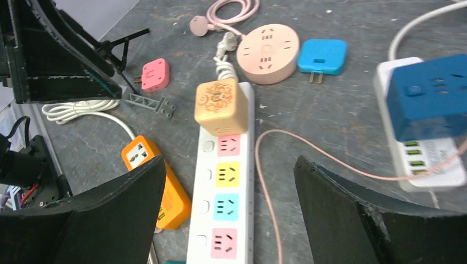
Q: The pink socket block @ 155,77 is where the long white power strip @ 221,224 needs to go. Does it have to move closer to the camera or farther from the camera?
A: farther
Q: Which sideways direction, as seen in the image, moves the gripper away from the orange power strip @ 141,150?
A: right
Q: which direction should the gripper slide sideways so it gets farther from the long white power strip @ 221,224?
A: right
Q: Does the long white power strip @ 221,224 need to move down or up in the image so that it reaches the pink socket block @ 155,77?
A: up
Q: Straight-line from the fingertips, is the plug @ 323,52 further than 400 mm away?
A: no
